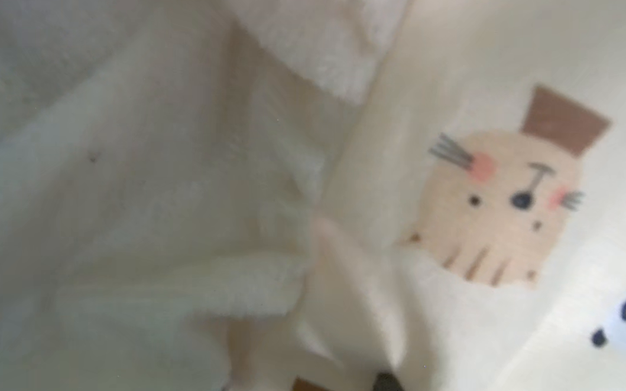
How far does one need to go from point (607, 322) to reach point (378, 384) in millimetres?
63

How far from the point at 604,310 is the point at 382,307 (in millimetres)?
58

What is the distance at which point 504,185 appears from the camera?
0.073 m

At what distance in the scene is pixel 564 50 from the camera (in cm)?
6.0

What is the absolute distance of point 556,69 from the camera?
6.2 centimetres

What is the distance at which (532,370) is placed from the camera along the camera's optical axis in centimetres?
10.9

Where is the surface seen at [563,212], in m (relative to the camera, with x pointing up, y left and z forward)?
(-0.003, -0.048, 0.078)

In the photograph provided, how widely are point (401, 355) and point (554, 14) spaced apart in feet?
0.229

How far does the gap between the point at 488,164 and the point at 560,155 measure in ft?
0.041

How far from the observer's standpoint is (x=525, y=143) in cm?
6.8

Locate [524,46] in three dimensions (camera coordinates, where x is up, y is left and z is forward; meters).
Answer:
(0.021, -0.032, 0.060)

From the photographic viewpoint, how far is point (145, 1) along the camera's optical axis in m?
0.065

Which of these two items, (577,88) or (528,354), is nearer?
(577,88)

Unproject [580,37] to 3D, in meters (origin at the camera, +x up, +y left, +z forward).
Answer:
(0.023, -0.041, 0.060)

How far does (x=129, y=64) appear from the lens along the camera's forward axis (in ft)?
0.222

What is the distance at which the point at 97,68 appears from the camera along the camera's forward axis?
67mm

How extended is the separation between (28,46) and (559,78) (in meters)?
0.086

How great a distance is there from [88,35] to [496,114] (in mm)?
69

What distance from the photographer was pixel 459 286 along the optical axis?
85mm
